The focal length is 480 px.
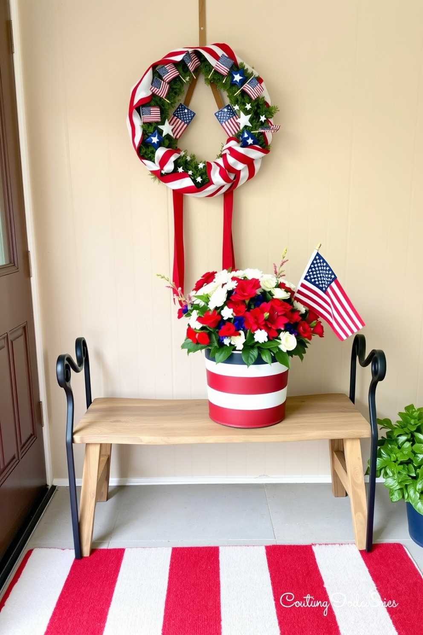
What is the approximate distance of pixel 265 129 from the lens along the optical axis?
207 cm

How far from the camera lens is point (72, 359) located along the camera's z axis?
2.12 metres

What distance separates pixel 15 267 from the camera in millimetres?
2121

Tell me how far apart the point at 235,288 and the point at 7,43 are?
1460mm

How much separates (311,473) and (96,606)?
1.24 metres

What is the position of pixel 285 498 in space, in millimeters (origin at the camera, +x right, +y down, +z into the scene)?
(358, 879, 2324)

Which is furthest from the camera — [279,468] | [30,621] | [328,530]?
[279,468]

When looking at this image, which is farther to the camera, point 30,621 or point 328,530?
point 328,530

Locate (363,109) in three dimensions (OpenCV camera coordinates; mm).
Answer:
(693, -949, 2184)

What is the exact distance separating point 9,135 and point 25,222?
381 mm

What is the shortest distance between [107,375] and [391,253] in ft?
4.95

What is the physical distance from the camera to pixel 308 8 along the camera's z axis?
83.0 inches

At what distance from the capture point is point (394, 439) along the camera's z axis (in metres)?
2.04

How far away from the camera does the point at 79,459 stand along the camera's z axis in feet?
8.05

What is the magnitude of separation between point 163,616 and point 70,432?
0.73 metres

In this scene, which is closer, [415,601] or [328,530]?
[415,601]

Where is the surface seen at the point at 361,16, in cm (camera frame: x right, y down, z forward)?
(66, -134, 212)

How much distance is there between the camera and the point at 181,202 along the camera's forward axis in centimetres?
220

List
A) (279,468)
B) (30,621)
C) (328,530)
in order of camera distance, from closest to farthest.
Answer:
1. (30,621)
2. (328,530)
3. (279,468)

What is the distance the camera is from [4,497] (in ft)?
6.31

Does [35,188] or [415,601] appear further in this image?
[35,188]

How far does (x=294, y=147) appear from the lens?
7.24ft

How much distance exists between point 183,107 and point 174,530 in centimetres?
186
